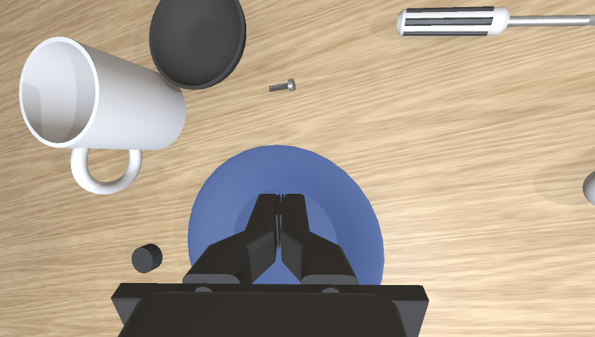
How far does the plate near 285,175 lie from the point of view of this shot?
Looks like 9.0 in.
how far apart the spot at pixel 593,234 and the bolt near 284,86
Around 9.2 in.
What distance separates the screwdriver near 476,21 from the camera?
Its depth is about 7.2 in.
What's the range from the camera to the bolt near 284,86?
Approximately 9.0 in.
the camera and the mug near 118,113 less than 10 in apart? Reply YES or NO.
YES
